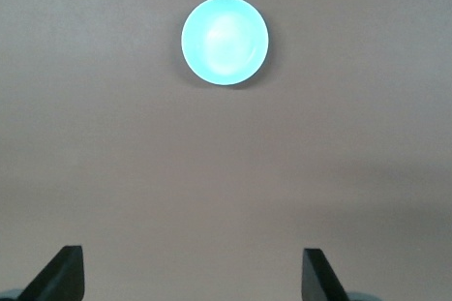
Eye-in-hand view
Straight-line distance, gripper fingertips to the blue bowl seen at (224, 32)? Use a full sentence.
Right now, the blue bowl seen at (224, 32) is 434 millimeters from the gripper tips.

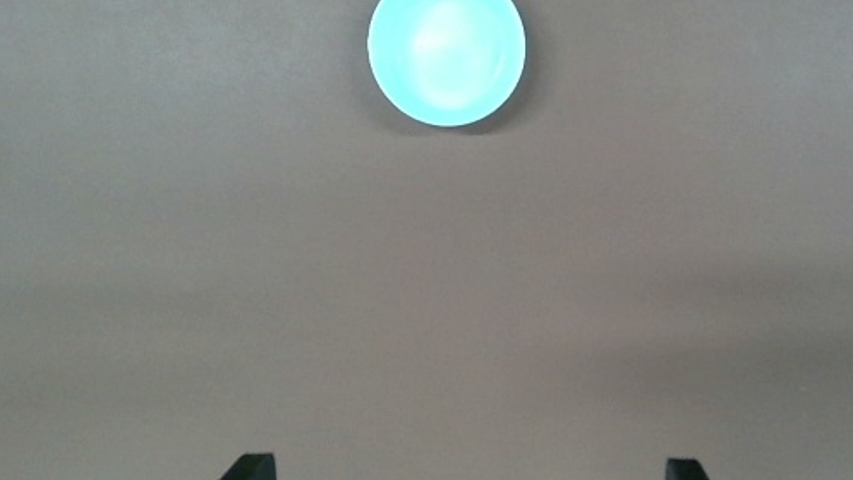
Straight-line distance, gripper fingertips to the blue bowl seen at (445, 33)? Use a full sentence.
Right now, the blue bowl seen at (445, 33) is 442 millimeters from the gripper tips.

